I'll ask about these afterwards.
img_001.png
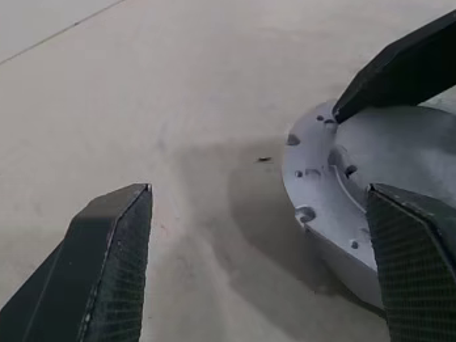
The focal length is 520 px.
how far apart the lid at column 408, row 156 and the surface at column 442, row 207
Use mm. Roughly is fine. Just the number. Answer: 89
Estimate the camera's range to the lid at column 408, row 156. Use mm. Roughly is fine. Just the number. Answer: 171
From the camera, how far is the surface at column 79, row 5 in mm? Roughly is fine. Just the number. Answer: 299
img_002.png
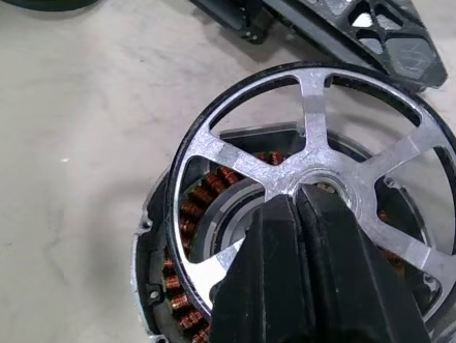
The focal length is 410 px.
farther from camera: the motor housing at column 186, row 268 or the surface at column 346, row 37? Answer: surface at column 346, row 37
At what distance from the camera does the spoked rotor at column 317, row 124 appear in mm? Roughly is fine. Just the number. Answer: 112
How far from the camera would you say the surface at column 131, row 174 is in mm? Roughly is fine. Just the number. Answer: 164
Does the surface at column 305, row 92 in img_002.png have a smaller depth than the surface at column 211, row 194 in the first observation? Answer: Yes.
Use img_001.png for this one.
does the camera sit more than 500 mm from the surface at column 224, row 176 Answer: No.
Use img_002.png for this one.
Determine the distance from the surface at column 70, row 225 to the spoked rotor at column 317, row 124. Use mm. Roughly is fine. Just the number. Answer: 98
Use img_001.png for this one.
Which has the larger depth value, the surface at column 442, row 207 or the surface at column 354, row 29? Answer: surface at column 354, row 29
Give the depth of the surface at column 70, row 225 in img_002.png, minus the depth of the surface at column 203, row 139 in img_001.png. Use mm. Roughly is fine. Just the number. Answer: -63
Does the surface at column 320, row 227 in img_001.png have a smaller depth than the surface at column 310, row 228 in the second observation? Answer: No.
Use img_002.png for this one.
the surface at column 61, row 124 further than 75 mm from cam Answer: Yes.
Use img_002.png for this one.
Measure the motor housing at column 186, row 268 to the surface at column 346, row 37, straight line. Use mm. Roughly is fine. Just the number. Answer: 100
